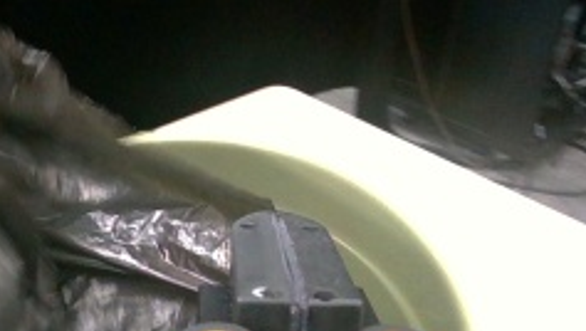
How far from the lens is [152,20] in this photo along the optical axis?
126.4 centimetres

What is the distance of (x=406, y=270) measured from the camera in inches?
7.66

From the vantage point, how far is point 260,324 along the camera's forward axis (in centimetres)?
7.9

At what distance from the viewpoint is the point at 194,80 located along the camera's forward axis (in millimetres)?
1406

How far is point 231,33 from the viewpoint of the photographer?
142.1 centimetres

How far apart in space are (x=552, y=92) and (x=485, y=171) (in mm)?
299

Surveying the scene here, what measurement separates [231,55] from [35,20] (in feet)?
1.685

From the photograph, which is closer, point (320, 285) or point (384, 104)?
point (320, 285)

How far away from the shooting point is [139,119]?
1.350m

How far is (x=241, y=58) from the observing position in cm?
147.1

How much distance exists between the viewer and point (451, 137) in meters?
1.763

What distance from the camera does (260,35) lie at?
1.480 m

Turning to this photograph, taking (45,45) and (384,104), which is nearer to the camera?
(45,45)

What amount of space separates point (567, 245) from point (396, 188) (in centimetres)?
15.2

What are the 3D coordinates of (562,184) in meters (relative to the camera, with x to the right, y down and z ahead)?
(0.808, 0.062, 1.750)

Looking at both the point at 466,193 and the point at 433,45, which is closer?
the point at 466,193

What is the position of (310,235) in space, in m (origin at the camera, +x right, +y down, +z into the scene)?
(0.003, 0.014, 0.109)

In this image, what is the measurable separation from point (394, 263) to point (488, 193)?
0.378 m

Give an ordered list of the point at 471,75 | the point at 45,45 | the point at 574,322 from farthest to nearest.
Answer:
the point at 471,75 > the point at 45,45 > the point at 574,322

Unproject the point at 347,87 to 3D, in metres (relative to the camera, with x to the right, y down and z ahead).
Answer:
(0.165, -0.243, 1.774)

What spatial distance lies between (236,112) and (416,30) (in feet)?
3.567

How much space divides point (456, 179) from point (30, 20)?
0.939 meters

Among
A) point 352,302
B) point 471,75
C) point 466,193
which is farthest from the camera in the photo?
point 471,75
